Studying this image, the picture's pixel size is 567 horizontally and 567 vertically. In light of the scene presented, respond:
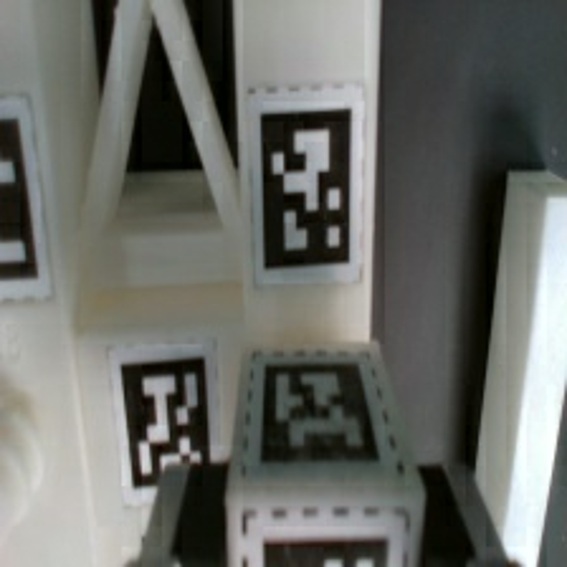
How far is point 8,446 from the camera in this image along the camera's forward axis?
10.5 cm

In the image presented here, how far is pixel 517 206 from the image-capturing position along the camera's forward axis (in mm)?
185

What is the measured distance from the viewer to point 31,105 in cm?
9.6

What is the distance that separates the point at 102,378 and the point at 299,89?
0.223 feet

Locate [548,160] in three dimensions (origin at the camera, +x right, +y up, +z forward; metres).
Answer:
(0.126, 0.032, 0.194)

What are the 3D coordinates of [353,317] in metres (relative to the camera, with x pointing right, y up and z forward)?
(0.017, -0.006, 0.106)

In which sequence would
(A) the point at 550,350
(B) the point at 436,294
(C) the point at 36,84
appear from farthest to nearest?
(B) the point at 436,294, (A) the point at 550,350, (C) the point at 36,84

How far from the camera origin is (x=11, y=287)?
4.08 inches

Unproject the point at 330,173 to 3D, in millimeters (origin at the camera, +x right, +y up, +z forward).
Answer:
(11, 15, 98)

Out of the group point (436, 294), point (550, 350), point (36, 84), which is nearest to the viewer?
point (36, 84)

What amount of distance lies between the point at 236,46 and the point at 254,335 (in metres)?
0.042

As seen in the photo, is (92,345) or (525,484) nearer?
(92,345)

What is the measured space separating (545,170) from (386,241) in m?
0.079

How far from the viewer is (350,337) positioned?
10.8cm

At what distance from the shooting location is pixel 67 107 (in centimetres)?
10.6

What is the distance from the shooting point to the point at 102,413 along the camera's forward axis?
0.363ft

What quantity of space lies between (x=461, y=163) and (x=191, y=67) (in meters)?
0.140

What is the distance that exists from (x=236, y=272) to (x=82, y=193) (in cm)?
4.4

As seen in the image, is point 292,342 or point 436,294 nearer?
point 292,342

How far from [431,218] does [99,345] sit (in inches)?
6.01

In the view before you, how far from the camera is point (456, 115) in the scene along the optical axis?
0.187m

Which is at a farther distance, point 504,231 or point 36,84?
point 504,231

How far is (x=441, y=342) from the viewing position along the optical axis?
211mm
